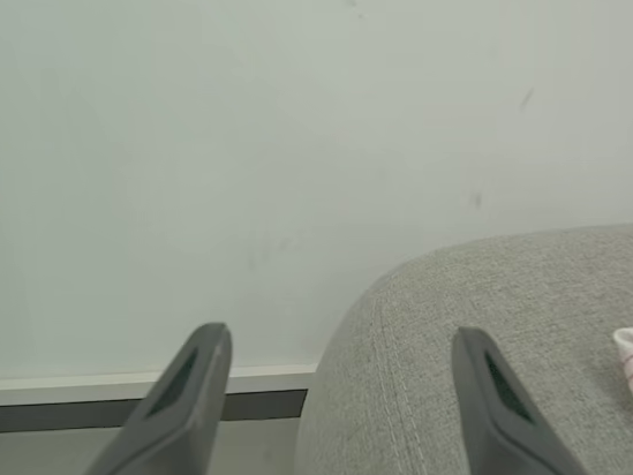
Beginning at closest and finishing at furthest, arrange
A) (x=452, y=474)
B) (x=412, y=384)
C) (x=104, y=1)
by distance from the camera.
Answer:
(x=452, y=474), (x=412, y=384), (x=104, y=1)

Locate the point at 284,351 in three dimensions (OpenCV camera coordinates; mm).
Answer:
(-35, 119, 585)

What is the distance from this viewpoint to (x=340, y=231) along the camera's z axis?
0.524 metres

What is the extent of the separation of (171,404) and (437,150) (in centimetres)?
43.8

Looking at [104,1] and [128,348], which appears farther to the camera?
[128,348]

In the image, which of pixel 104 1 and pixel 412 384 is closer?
pixel 412 384

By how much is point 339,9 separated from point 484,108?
143 mm

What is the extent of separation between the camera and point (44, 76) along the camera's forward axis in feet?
1.497

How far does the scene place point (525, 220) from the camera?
0.527 metres

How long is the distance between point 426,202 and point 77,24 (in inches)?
12.19

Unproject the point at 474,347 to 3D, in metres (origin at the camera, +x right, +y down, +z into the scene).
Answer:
(0.027, 0.019, 0.096)

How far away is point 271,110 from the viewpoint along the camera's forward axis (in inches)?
18.67

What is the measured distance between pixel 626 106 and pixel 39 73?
0.478 metres

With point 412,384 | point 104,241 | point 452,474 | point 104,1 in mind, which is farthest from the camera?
point 104,241

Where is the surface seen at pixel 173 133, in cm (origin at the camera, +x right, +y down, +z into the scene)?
(-11.7, -8.4, 47.9)

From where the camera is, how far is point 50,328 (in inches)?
21.98

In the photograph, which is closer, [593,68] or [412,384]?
[412,384]

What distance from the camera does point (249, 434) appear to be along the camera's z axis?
1.973 ft

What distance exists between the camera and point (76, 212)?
0.507 meters

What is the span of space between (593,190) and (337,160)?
24.0cm

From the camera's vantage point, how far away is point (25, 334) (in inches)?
22.08

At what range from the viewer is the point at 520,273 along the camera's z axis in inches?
9.22

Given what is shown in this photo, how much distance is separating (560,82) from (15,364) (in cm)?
58.2
